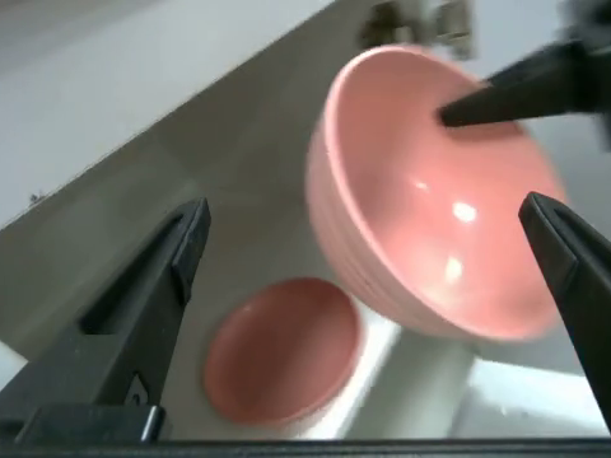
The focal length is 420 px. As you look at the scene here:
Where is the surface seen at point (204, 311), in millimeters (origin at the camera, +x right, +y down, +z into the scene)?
(-129, 106, 552)

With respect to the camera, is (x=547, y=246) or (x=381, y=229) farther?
(x=381, y=229)

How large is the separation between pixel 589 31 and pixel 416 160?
4.61 inches

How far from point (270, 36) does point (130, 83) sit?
9.3cm

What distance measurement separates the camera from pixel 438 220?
0.912 feet

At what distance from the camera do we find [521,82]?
216 millimetres

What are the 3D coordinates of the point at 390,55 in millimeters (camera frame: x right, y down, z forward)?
(46, -95, 226)

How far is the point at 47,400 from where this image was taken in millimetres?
69

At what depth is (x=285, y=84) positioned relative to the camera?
514 millimetres

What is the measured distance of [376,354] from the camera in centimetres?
41.1

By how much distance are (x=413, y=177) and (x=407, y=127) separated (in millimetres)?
34

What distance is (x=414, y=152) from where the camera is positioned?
27.7 cm

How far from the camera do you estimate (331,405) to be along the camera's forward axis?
0.38 meters

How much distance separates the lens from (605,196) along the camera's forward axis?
1.318 feet

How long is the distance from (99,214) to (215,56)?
0.43 metres

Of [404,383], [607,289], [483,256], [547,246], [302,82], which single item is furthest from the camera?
[404,383]

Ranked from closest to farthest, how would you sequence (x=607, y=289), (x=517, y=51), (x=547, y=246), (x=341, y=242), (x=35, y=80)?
(x=607, y=289)
(x=547, y=246)
(x=35, y=80)
(x=341, y=242)
(x=517, y=51)

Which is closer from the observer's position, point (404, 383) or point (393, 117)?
point (393, 117)

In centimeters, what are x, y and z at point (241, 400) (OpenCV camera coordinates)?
(-6.0, 16.3, 40.2)

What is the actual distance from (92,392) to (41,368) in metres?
0.01

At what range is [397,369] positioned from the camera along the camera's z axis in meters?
0.68

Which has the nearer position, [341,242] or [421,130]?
[341,242]

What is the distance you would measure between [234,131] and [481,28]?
14.47 inches
